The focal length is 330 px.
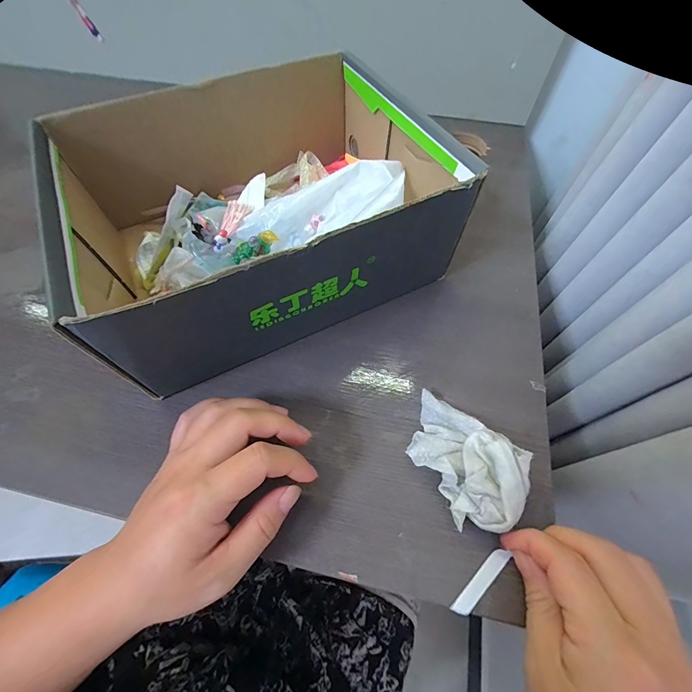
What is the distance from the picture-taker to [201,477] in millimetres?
177

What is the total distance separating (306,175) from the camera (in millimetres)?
355

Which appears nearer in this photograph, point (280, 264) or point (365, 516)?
point (280, 264)

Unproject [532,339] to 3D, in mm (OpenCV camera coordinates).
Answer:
(162, -6, 289)

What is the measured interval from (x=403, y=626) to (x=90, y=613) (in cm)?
33.7

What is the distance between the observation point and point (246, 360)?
0.279 meters

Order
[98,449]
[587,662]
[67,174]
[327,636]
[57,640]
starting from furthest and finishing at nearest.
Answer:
1. [327,636]
2. [67,174]
3. [98,449]
4. [57,640]
5. [587,662]

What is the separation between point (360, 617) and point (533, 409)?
0.994 ft

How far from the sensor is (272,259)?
0.194 metres

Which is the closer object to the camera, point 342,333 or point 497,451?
point 497,451

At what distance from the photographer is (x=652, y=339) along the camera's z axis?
0.244 m

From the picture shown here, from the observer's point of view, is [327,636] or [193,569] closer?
[193,569]

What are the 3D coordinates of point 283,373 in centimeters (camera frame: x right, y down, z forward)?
(-5.1, 2.3, 27.5)

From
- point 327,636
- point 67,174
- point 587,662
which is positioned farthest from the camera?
point 327,636

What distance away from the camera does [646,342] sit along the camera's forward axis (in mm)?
249

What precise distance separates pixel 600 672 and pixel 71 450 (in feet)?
1.094

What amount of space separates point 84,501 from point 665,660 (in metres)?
0.329

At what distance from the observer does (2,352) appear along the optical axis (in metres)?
0.286

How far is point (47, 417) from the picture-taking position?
0.259m

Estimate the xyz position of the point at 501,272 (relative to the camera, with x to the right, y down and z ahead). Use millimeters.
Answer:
(155, -74, 332)

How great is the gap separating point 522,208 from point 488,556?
0.354 metres

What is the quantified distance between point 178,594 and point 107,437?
0.453ft

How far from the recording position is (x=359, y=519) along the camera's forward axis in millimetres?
223
